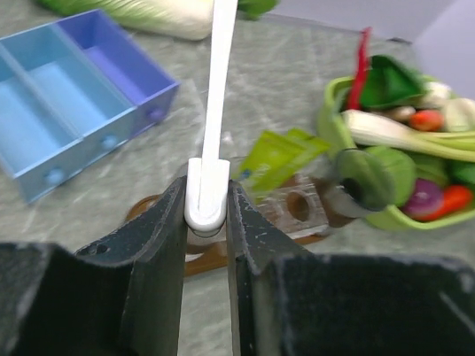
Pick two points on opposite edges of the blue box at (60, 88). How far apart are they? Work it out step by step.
Physical size ≈ 18.1 cm
Opposite edges: (24, 32), (102, 155)
Size in pixels = √((102 - 24)² + (155 - 32)²) = 146 px
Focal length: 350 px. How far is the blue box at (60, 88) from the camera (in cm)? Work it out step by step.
Distance from the camera = focal length × physical size / size in pixels = 350 × 18.1 / 146 = 43.4 cm
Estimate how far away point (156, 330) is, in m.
0.07
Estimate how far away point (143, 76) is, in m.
0.50
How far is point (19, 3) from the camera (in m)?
0.54
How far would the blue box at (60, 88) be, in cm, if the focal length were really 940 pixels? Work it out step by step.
Distance from the camera = focal length × physical size / size in pixels = 940 × 18.1 / 146 = 116.5 cm
